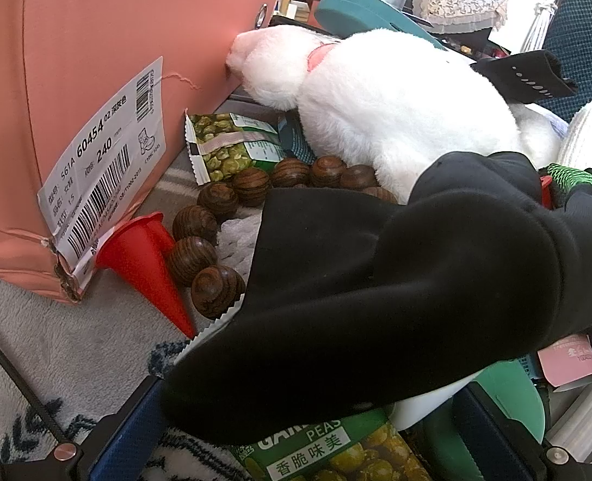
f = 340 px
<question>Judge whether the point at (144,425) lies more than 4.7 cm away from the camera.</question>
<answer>Yes</answer>
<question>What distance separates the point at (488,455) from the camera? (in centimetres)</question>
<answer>Approximately 6.4 cm.</answer>
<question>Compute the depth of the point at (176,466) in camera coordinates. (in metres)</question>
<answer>0.081 m from the camera.</answer>
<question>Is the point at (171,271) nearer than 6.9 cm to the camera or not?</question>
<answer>No</answer>
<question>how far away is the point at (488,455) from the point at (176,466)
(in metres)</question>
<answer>It comes to 0.091 m.</answer>
